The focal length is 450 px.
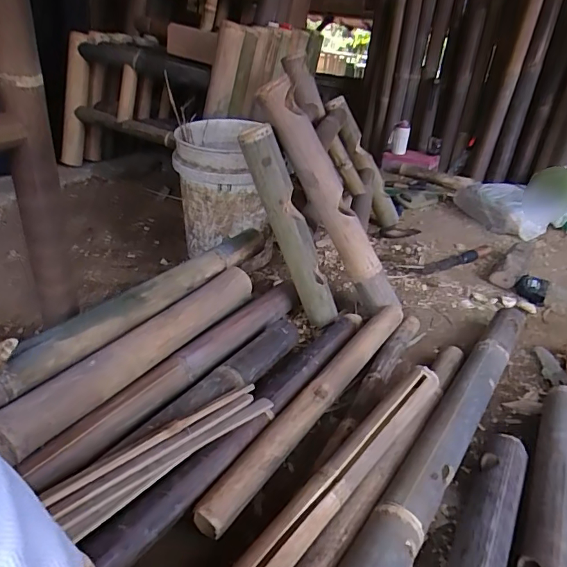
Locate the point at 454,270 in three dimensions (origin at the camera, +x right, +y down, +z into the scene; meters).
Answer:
(0.543, -0.042, 1.431)

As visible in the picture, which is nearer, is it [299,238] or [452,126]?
[299,238]

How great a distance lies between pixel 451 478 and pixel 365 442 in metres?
0.16

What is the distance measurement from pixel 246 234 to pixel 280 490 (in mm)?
641

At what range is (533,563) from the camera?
1.961 feet

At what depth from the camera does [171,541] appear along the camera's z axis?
0.63 m

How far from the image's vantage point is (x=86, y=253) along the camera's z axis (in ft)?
4.29

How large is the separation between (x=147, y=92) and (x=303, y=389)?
1219 millimetres

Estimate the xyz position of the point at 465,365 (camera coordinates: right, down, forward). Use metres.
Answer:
(0.376, 0.170, 0.929)

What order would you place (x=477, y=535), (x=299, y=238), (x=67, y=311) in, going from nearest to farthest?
(x=477, y=535) < (x=67, y=311) < (x=299, y=238)

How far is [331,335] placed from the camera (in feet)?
3.36

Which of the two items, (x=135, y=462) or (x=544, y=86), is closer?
(x=135, y=462)

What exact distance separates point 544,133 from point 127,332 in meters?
2.28

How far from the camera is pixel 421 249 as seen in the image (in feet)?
5.06

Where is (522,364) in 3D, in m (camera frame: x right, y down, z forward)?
(0.557, 0.189, 1.049)

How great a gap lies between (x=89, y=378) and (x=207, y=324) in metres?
0.27

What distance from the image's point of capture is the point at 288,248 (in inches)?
41.22

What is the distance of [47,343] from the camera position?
698 mm

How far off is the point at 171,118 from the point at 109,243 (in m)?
0.52

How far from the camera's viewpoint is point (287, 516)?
0.60 m

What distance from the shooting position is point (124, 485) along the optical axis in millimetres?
611

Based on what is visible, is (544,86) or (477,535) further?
(544,86)

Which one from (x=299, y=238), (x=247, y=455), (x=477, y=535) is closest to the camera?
(x=477, y=535)
